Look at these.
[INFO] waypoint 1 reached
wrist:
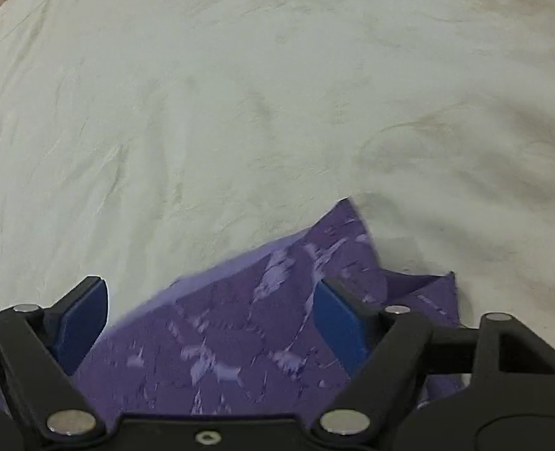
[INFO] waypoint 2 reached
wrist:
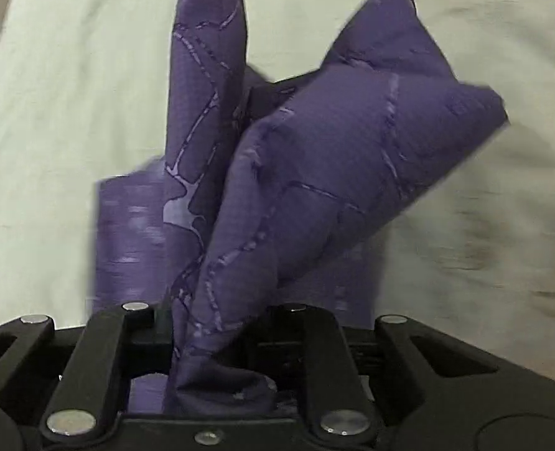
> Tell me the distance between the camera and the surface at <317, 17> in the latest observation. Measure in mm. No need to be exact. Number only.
360
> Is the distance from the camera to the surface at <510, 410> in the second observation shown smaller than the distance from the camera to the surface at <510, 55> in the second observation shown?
yep
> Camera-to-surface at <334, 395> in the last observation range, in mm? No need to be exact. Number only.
72
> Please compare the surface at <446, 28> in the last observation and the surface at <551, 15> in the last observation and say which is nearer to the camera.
surface at <551, 15> in the last observation
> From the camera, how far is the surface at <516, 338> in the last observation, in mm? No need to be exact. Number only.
226
